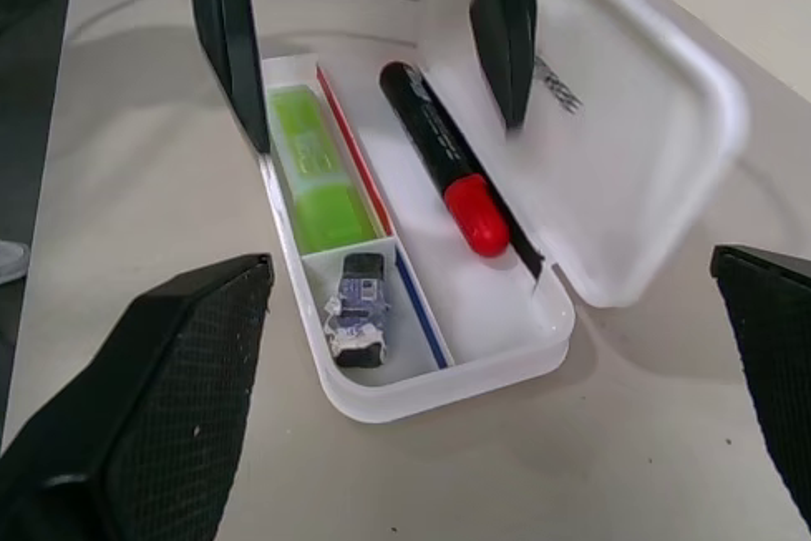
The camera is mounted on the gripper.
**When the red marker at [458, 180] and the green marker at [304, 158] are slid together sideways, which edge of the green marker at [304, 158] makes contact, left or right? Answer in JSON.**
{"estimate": "right"}

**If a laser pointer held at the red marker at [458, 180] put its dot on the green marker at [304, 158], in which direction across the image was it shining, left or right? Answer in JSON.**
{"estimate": "left"}

